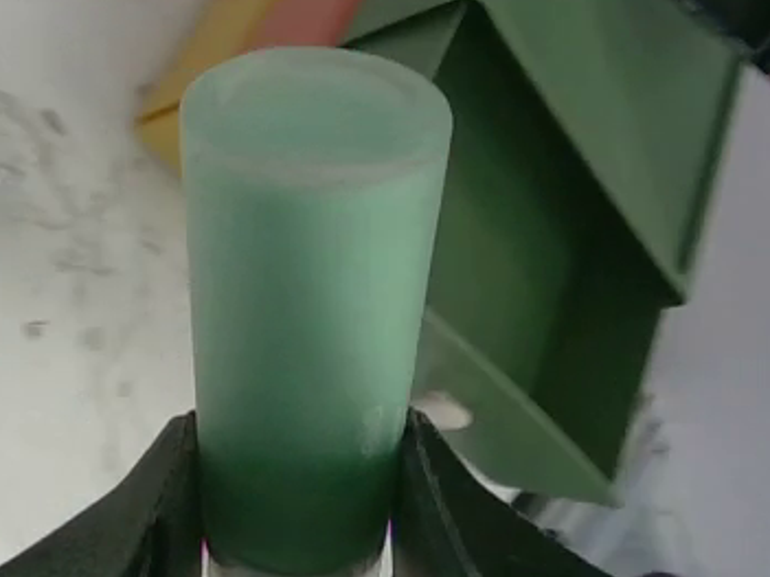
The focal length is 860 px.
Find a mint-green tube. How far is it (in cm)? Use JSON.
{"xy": [312, 143], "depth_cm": 9.4}
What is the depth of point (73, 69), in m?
0.42
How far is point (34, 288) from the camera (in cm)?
40.4
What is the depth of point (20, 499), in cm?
39.6
